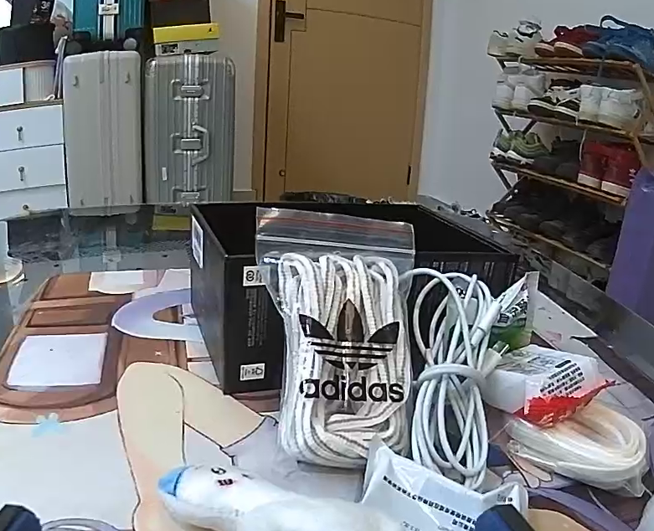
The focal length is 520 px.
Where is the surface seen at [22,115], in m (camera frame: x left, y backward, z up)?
(1.085, -1.609, 0.607)

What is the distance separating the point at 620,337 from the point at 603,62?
132.5 cm

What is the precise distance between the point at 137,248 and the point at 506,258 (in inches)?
13.39

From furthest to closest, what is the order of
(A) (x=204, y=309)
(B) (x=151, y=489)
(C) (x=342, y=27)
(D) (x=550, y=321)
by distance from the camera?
(C) (x=342, y=27), (D) (x=550, y=321), (A) (x=204, y=309), (B) (x=151, y=489)

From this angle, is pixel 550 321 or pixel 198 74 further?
pixel 198 74

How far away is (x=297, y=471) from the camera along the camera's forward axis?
0.201 meters

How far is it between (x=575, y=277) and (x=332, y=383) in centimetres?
44.9

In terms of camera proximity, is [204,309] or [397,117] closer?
[204,309]

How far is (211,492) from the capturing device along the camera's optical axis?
15.0 cm

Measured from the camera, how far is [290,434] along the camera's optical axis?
195 millimetres

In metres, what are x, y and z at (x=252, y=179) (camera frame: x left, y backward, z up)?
(0.359, -2.517, 0.431)

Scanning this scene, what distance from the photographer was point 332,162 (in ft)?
8.659

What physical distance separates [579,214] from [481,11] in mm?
1157

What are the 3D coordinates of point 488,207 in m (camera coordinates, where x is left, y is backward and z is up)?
(-0.758, -2.334, 0.290)

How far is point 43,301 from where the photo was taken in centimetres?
33.6

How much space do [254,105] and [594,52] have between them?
5.121 ft

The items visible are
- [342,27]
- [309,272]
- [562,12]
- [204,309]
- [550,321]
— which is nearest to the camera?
[309,272]

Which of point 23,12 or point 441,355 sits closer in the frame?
point 441,355

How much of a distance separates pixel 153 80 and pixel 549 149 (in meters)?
1.470

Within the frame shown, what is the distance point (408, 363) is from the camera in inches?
8.62

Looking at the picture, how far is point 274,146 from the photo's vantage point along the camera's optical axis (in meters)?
2.498

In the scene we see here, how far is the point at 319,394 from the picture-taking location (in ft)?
0.651

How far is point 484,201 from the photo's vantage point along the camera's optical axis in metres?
2.352
